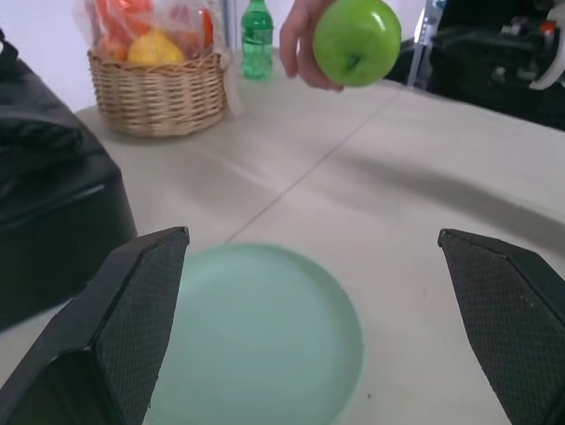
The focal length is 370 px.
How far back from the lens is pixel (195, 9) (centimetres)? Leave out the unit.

48.6

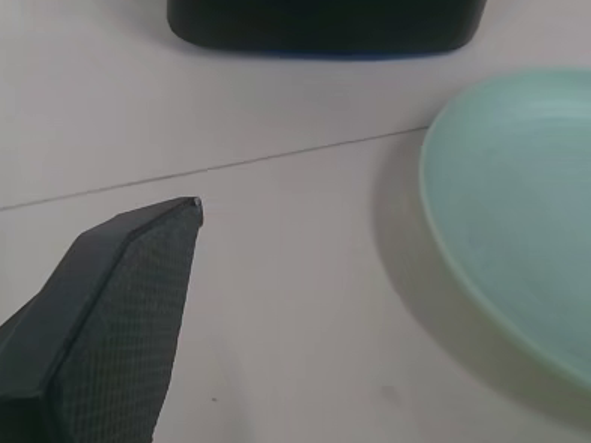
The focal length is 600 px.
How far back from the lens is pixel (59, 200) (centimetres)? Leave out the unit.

26.2

